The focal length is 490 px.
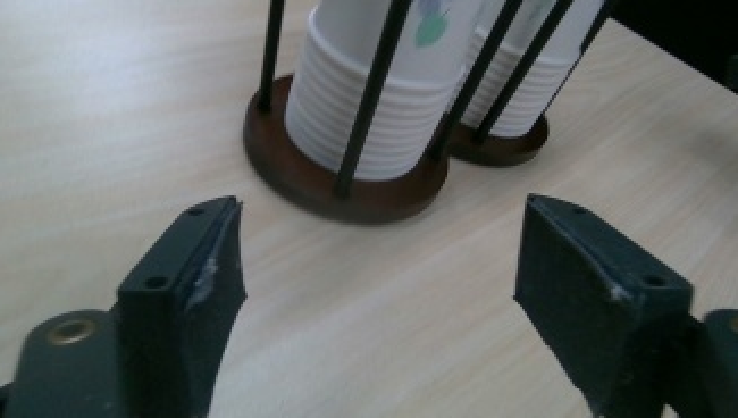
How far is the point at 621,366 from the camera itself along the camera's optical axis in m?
0.073

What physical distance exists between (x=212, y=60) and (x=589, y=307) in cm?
25.8

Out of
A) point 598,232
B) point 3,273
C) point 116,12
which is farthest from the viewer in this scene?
point 116,12

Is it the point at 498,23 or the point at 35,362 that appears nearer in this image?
the point at 35,362

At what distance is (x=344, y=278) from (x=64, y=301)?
102 mm

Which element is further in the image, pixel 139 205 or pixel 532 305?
pixel 139 205

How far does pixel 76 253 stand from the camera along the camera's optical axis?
17.0cm

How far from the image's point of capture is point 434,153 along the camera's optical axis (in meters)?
0.258

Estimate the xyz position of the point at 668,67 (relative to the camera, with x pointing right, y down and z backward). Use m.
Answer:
(0.302, -0.144, -0.516)

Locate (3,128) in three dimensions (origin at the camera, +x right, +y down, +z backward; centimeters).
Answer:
(-15.5, -3.4, -19.7)

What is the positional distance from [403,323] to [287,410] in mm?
59

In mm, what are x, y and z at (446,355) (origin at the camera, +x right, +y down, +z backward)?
(29, 57, -194)

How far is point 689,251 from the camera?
299mm

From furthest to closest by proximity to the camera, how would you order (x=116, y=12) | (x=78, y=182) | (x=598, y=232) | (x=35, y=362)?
(x=116, y=12) → (x=78, y=182) → (x=598, y=232) → (x=35, y=362)

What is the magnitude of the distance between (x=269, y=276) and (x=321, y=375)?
0.044 meters

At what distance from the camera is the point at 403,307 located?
0.665 feet

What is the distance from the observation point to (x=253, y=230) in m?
0.204

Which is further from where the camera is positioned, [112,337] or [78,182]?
[78,182]

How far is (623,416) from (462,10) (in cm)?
15.0

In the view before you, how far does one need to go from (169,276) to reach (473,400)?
0.147 m

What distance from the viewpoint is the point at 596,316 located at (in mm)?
78

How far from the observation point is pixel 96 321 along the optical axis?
66 mm

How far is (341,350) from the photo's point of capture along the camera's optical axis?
0.592 ft
